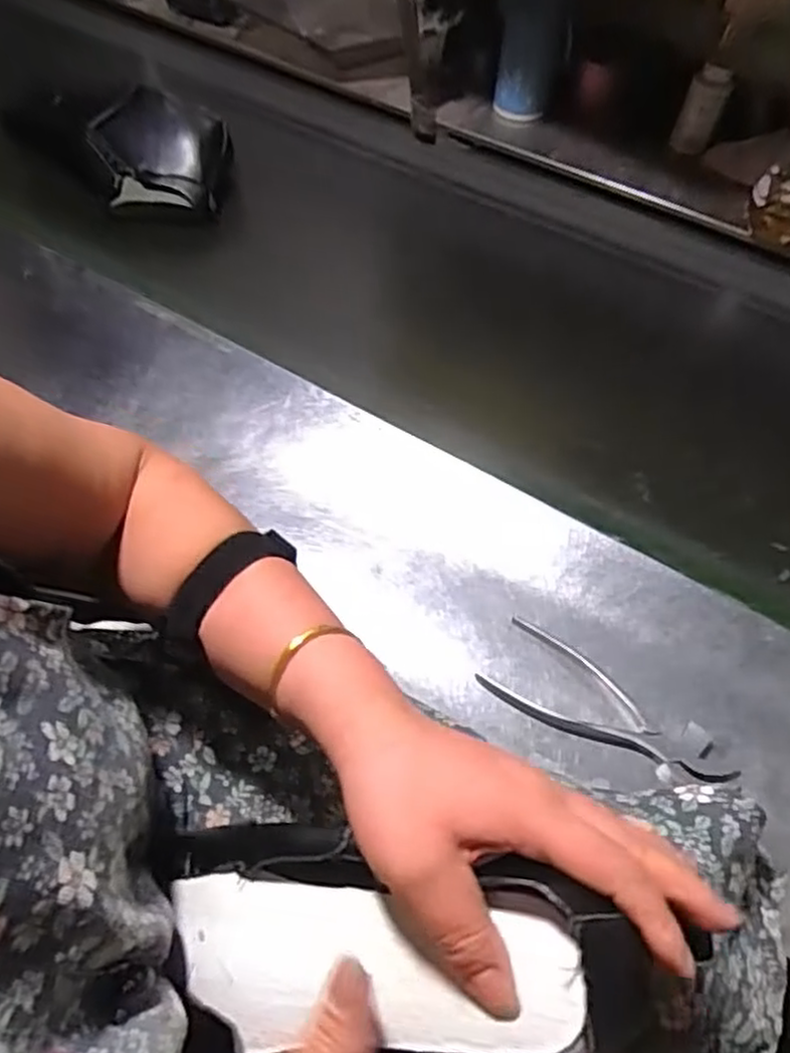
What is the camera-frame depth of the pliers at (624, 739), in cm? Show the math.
Edge pixels: (476, 675), (739, 774)
True span across the line of sight ≈ 21.2 cm
Apparent span = √((739 − 476)² + (774 − 675)²) = 281 px
Focal length ≈ 740 px
Distance from the camera = focal length × true span / apparent span = 740 × 21.2 / 281 = 55.8 cm
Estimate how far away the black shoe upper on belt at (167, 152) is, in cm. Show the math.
Edge pixels: (86, 146), (232, 146)
True span across the line of sight ≈ 17.2 cm
Apparent span = 232 − 86 = 146 px
Distance from the camera = focal length × true span / apparent span = 740 × 17.2 / 146 = 87.2 cm
